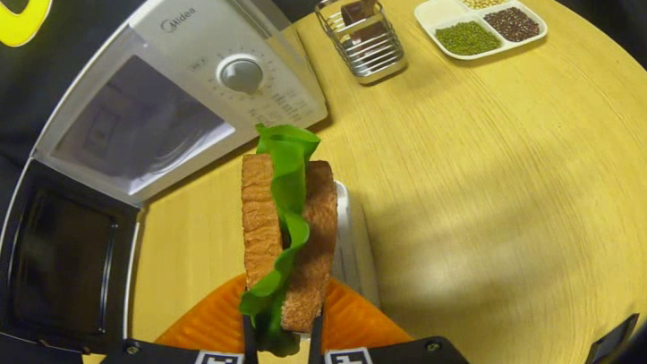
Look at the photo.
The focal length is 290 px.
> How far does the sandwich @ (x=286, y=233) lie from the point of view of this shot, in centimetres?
It's 11.2 cm away.
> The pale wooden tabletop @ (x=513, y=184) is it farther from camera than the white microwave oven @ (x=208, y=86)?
no
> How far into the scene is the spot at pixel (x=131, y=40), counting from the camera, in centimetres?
I'd estimate 19.6 cm.
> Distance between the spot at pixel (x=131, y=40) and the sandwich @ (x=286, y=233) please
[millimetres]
roughly 256 mm
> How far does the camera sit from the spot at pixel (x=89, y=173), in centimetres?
That's 36.7 cm.
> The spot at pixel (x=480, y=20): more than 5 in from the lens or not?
yes
